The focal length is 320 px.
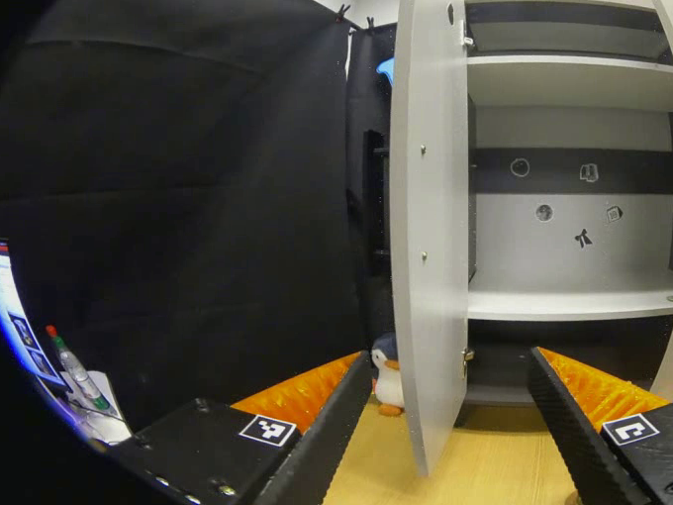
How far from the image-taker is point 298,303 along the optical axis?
3.396 feet

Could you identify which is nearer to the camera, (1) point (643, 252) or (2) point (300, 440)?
(2) point (300, 440)

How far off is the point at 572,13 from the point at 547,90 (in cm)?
19.0

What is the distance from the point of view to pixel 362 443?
23.99 inches

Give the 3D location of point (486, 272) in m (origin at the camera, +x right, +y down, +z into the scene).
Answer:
(0.329, 0.057, 0.660)

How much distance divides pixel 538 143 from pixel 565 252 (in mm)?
296

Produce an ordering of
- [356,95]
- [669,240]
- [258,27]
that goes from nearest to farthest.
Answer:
[669,240] → [258,27] → [356,95]

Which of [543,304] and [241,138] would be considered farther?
[241,138]

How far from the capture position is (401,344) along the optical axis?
9.13 inches

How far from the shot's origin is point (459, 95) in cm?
33.0

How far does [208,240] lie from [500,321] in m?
0.78

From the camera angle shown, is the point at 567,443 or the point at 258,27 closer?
the point at 567,443

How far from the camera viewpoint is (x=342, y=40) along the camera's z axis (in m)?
0.95

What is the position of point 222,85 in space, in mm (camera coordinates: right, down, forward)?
(-358, -467, 720)

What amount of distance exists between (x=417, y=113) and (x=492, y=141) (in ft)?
1.67

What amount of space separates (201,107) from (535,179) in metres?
0.85

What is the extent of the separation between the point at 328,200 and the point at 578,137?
0.79m

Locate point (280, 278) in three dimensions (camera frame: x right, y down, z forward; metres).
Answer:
(-0.177, 0.092, 0.981)

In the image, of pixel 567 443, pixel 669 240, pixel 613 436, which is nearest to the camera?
pixel 613 436

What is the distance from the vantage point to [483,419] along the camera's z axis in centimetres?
61.1

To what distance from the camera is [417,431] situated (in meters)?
0.26

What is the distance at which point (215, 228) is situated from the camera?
82.1 cm

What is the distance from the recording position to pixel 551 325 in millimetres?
627
